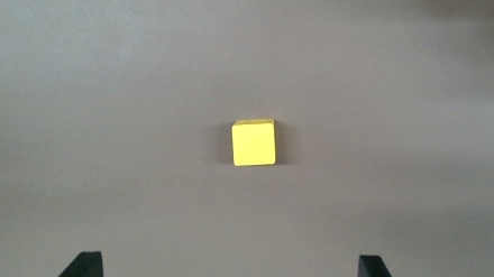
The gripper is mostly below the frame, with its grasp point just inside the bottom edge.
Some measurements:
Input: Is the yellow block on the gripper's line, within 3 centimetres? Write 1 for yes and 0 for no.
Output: 1
